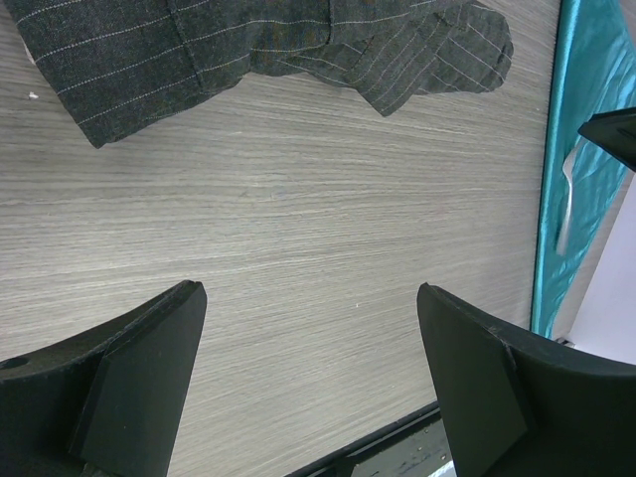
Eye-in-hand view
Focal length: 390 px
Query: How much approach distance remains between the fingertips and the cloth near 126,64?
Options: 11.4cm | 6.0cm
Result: 6.0cm
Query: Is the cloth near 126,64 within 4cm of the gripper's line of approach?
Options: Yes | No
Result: No
